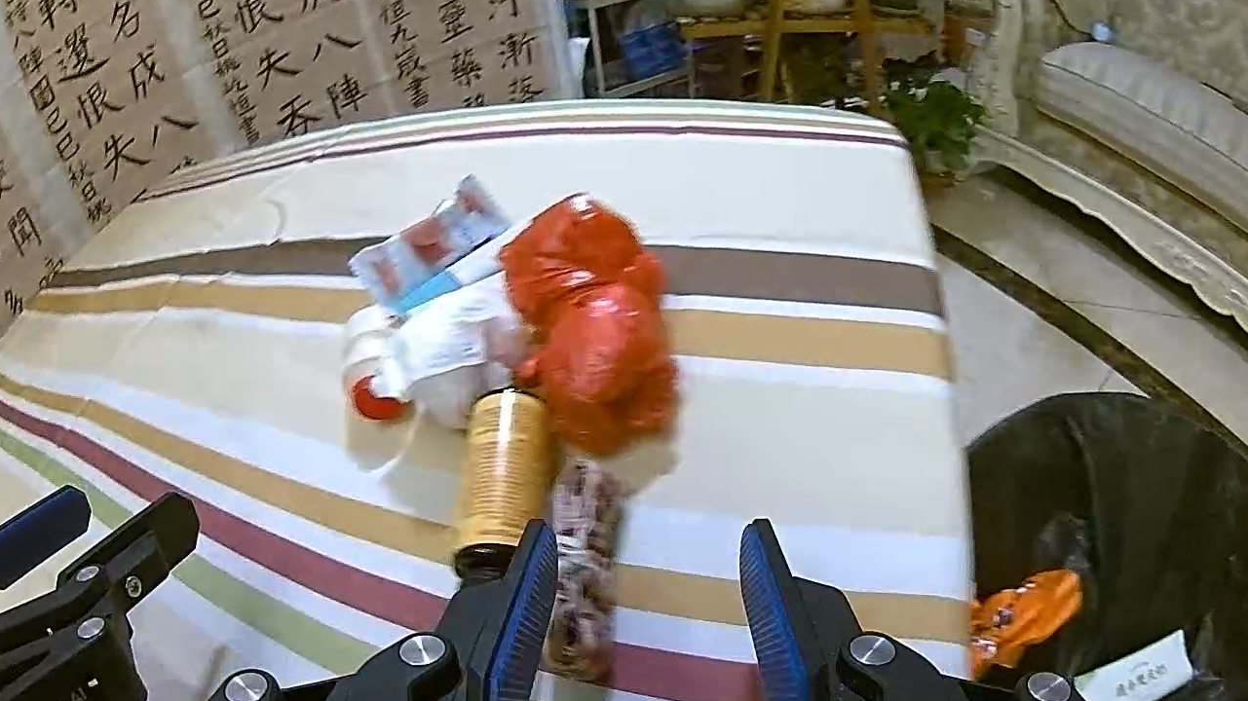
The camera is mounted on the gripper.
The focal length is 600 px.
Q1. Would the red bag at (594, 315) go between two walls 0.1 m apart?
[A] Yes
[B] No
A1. [A]

